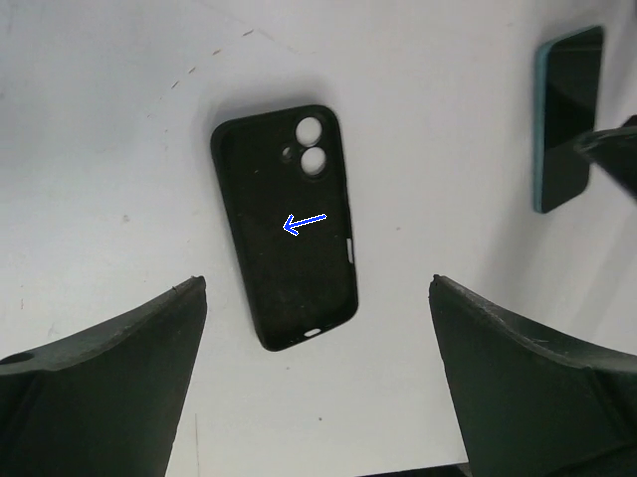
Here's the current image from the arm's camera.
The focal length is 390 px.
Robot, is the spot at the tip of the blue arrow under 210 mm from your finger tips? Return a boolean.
True
